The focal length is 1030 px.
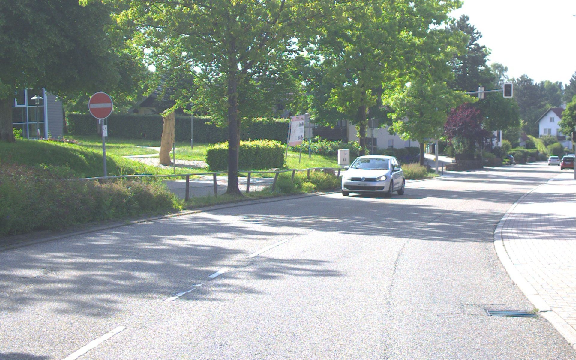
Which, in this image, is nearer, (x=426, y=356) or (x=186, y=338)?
(x=426, y=356)

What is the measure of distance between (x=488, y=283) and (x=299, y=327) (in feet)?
14.0

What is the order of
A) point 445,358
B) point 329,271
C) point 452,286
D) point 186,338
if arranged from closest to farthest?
point 445,358 < point 186,338 < point 452,286 < point 329,271

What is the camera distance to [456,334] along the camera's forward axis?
8987 mm

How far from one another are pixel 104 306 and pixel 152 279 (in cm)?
217

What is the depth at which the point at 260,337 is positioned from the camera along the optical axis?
864 centimetres

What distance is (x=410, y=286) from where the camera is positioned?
12201 mm

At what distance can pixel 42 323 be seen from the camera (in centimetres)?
912

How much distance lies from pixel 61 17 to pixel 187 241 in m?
25.4

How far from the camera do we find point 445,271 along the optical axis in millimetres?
13799

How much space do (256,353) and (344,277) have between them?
200 inches

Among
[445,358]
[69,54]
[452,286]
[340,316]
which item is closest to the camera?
[445,358]

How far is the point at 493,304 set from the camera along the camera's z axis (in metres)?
11.0

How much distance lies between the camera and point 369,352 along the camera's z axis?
807cm

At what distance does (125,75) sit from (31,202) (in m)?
25.9

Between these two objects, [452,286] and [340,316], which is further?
[452,286]

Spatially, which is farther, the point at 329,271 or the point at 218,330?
the point at 329,271

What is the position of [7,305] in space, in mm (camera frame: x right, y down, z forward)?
(-2755, 1270, 10154)

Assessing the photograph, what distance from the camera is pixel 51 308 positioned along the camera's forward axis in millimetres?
10024

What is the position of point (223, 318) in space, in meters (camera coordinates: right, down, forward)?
(-0.58, 1.31, 9.51)

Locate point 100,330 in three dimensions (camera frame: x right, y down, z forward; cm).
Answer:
(-161, 133, 891)

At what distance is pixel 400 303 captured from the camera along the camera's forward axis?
10.8 meters

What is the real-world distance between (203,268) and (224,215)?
10.1 m
